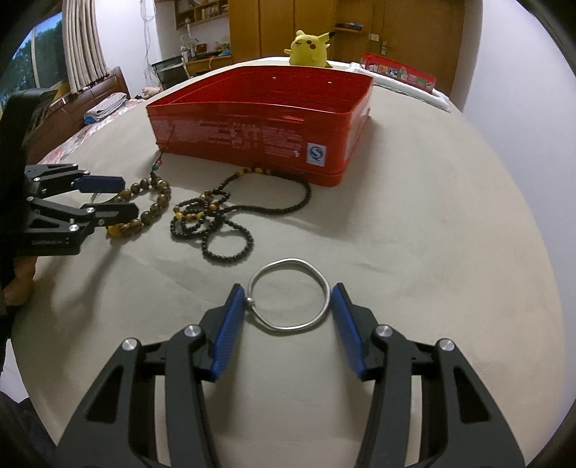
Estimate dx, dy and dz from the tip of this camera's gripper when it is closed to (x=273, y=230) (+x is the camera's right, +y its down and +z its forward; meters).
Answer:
(-0.012, -0.041, 0.025)

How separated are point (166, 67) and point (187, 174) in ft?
8.140

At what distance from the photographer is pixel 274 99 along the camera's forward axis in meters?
0.336

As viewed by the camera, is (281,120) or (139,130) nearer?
(281,120)

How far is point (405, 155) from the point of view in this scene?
22.9 centimetres

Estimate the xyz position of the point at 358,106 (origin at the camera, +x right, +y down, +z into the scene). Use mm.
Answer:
(58, -107, 154)

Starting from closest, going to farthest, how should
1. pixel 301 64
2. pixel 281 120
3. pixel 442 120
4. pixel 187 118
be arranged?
pixel 281 120 → pixel 187 118 → pixel 442 120 → pixel 301 64

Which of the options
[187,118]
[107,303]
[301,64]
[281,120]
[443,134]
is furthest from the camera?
[301,64]

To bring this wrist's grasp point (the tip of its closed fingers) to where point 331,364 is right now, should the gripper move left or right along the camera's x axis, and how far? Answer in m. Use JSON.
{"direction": "right", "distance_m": 0.021}

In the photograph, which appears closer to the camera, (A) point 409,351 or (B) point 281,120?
(A) point 409,351

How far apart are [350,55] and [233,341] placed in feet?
8.086

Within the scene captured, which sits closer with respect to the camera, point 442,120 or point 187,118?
point 187,118

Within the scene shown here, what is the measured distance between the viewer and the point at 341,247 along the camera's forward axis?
14.6cm

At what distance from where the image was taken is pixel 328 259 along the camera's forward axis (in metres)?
0.139

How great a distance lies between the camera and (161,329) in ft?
0.350

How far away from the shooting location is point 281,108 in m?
0.146

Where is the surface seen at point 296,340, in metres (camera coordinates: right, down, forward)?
(0.004, 0.055, 0.108)

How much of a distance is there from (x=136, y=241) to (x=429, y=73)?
9.294ft

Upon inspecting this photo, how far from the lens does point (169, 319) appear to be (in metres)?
0.111

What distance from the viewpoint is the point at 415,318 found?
0.368 ft

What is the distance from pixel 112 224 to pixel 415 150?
13.44 inches

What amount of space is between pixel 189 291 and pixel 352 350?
99 millimetres

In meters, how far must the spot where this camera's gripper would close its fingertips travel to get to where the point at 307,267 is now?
0.021

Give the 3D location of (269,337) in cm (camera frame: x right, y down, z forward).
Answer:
(-1.0, 5.4, 10.9)

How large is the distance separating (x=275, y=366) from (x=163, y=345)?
57 mm

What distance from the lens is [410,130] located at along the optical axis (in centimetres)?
28.8

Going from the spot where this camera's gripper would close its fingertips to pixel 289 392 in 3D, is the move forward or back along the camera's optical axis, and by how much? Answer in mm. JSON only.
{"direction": "back", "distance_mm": 39}
